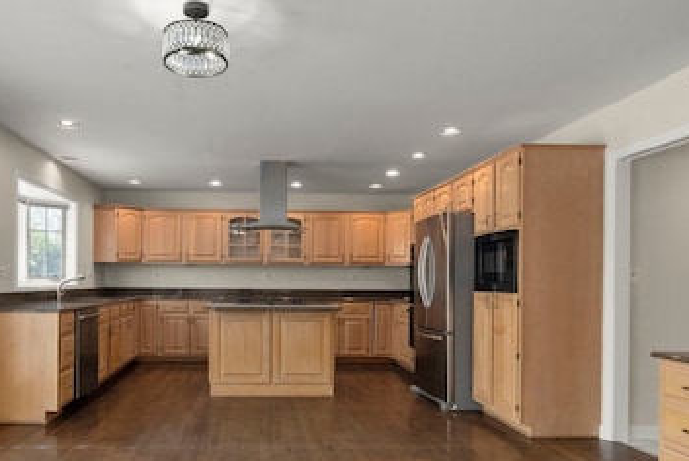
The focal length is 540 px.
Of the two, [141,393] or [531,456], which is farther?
[141,393]

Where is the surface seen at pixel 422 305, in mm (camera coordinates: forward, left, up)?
(5549, -737, -777)

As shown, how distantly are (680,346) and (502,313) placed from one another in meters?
1.30

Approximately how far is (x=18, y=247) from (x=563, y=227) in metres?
4.96

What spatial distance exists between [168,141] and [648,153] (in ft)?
12.7

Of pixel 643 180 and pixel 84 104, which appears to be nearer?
pixel 84 104

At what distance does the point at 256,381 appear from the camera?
208 inches

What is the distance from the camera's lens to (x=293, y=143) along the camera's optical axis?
5302 millimetres

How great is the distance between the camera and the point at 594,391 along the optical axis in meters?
4.32

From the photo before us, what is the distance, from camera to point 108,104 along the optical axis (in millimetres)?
3903

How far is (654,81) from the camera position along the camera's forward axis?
3993mm

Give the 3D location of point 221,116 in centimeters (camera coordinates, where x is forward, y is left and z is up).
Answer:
(433, 102, 91)

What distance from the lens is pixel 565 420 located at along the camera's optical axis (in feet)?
14.0

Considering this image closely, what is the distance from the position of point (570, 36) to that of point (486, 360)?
2.69m

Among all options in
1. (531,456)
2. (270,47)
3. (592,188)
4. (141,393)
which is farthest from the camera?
(141,393)

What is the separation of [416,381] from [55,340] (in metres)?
3.61

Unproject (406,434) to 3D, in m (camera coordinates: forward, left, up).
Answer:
(4.14, -0.45, -1.58)

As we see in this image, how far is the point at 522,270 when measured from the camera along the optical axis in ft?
14.2

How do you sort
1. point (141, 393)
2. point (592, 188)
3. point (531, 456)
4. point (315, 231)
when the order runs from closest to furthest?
point (531, 456)
point (592, 188)
point (141, 393)
point (315, 231)

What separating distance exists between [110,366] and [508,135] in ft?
15.4

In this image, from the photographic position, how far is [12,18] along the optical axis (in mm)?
2547

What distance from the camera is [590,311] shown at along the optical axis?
173 inches

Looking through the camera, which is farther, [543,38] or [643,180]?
[643,180]
